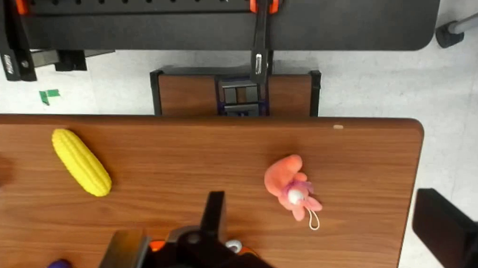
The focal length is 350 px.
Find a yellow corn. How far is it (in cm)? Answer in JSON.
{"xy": [81, 161], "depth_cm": 41.7}
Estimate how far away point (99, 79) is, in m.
1.21
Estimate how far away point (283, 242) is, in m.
0.46
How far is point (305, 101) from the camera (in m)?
1.06
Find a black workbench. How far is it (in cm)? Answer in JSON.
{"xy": [358, 24], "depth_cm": 35.2}
